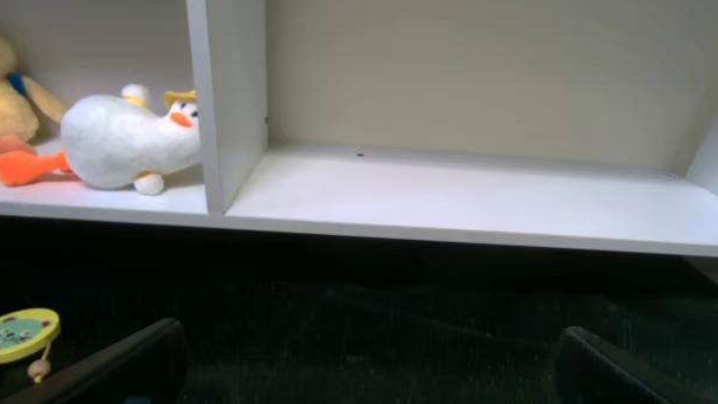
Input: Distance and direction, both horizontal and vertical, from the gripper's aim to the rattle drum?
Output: 25.3 cm left, 13.8 cm down
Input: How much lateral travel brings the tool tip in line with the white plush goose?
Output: 20.2 cm left
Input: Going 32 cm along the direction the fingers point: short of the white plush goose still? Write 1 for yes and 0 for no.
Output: 0
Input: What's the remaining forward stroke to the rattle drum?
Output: 12.2 cm
